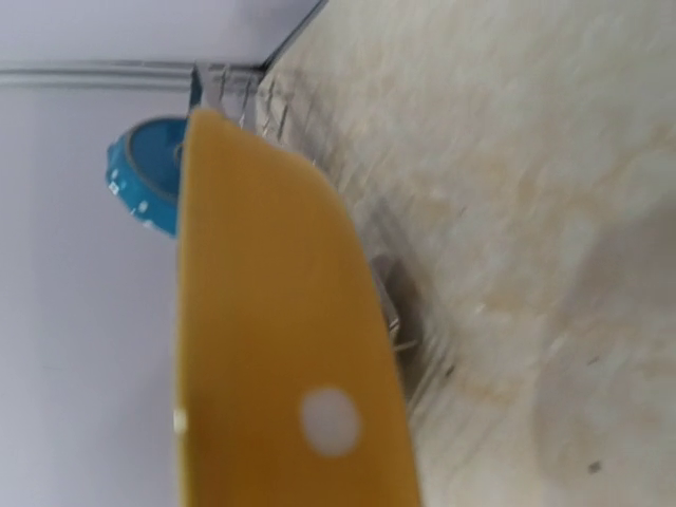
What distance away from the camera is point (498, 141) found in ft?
0.92

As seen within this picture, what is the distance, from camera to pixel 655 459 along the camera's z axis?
188 millimetres

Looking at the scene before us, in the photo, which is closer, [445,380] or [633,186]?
[633,186]

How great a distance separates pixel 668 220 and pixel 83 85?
73.3 cm

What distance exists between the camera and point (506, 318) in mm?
277

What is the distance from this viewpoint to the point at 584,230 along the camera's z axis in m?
0.23

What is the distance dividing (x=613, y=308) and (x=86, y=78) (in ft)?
2.35

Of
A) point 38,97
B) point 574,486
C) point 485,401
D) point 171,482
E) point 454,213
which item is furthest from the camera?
point 171,482

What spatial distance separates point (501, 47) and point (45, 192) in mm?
642

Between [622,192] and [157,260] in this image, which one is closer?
[622,192]

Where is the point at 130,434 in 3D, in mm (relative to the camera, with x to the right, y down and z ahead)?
(-290, 259, 724)

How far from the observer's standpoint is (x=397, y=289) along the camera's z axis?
1.275 feet

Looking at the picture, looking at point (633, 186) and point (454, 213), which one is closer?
point (633, 186)

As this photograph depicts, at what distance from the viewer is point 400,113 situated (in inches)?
14.76

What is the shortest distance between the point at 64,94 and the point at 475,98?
0.63m

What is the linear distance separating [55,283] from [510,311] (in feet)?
2.08

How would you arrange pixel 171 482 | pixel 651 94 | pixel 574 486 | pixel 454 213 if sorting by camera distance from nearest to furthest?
pixel 651 94 < pixel 574 486 < pixel 454 213 < pixel 171 482

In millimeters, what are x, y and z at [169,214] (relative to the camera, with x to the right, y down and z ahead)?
(-131, -31, 423)

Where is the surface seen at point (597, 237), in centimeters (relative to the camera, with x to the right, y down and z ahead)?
(11.4, -0.7, 21.9)

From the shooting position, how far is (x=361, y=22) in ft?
1.41

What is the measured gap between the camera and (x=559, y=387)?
0.24m

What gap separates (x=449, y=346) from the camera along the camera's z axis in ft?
1.07

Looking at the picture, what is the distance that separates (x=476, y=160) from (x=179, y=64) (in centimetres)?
57.2
